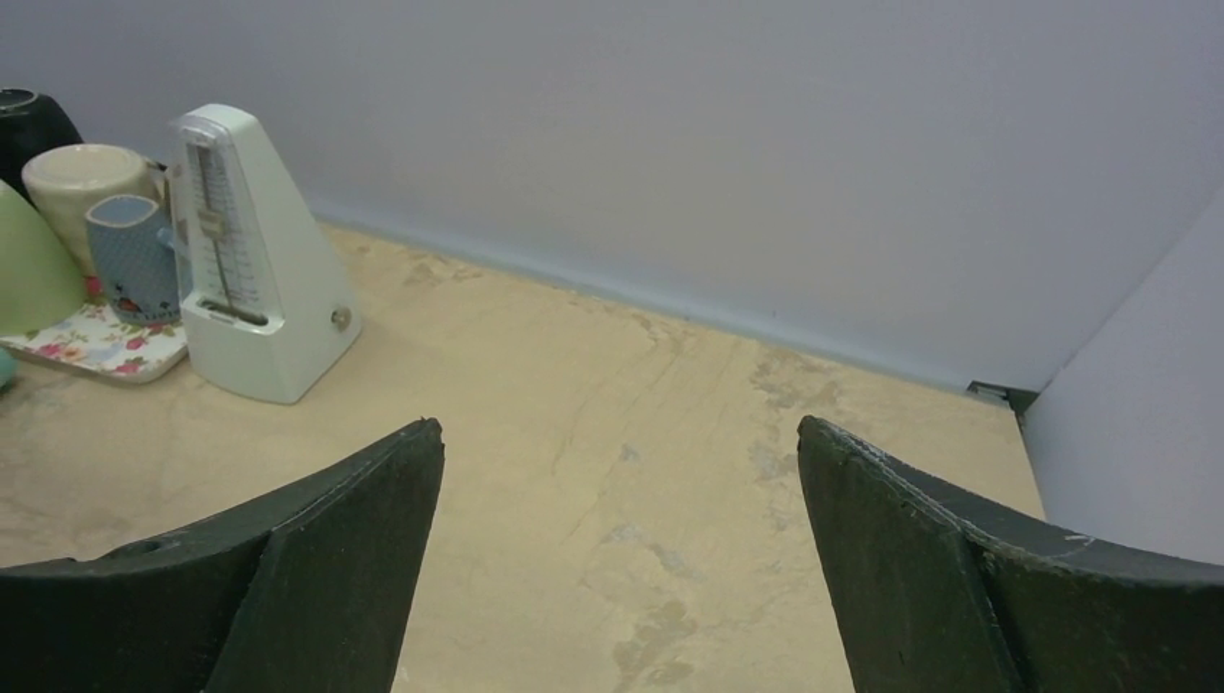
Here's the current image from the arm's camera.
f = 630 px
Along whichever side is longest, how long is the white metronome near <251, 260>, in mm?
Around 210 millimetres long.
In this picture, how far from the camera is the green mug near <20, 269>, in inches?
It's 18.4 inches away.
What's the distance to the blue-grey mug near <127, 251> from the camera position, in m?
That's 0.473 metres.
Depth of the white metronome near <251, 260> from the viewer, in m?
Estimated at 0.426 metres.
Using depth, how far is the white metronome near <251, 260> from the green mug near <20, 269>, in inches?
My estimate is 8.0 inches.
